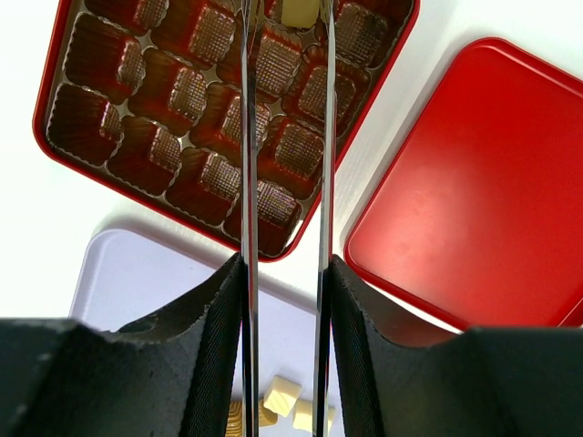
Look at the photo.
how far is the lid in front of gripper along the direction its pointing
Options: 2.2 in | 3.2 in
3.2 in
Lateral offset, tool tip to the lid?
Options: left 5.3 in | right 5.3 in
right 5.3 in
